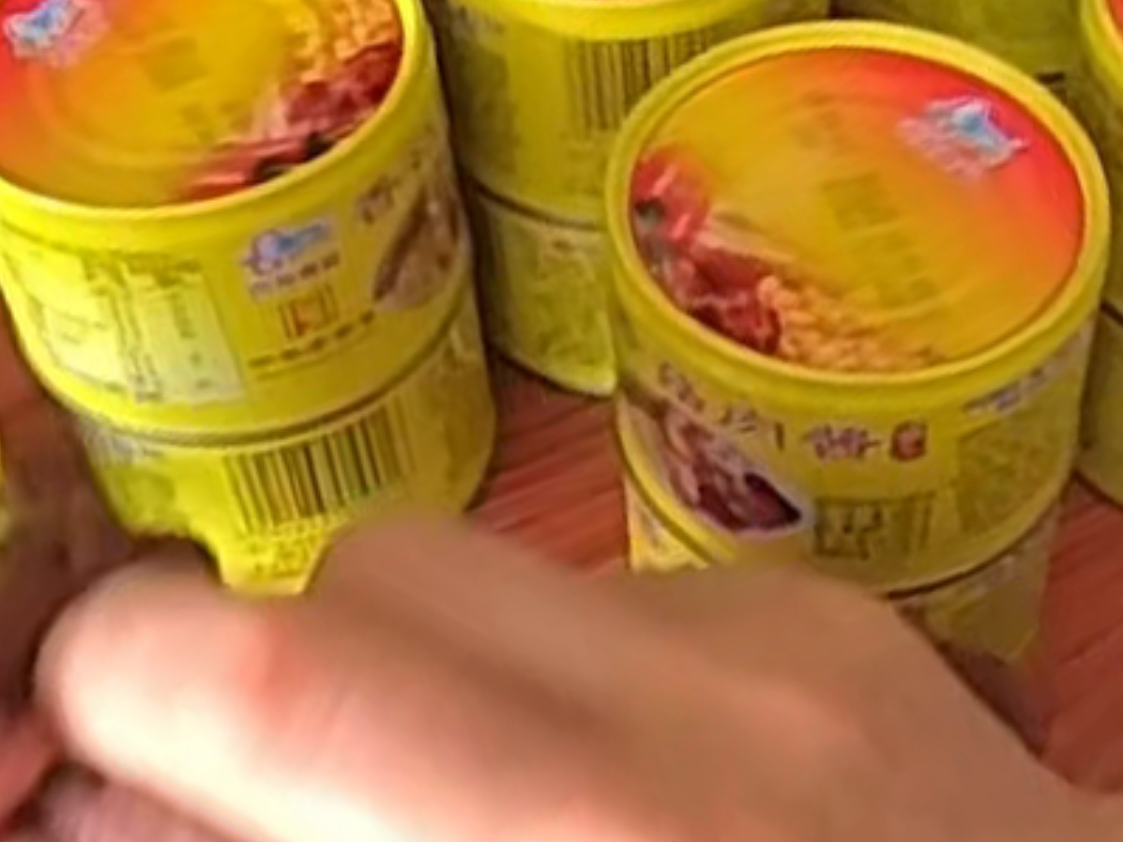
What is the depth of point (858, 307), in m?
0.276
